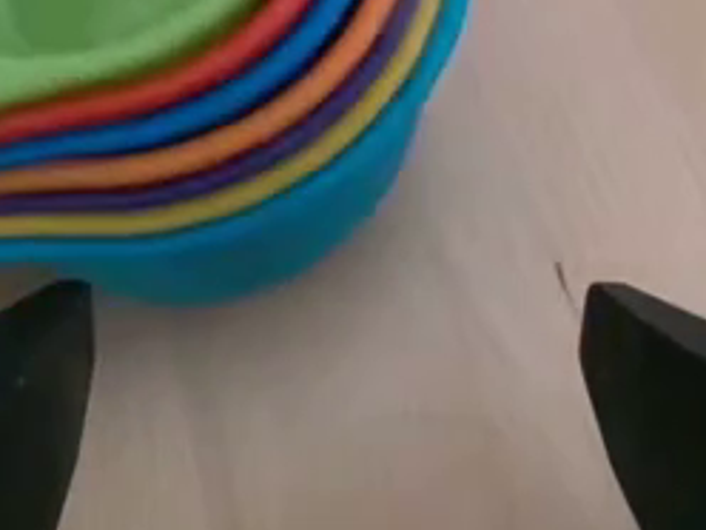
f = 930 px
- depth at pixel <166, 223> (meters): 0.103
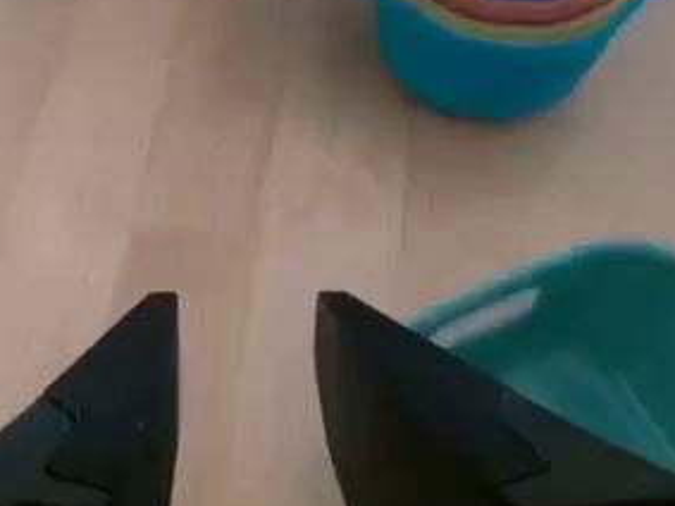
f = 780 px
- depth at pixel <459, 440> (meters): 0.069
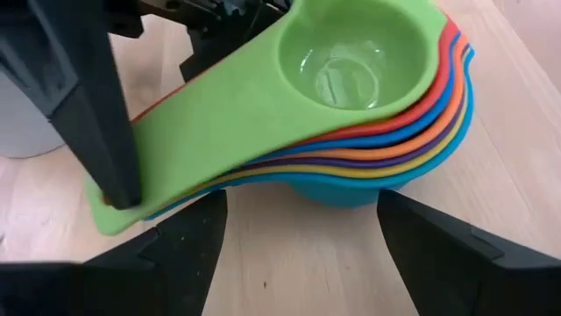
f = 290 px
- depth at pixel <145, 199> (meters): 0.085
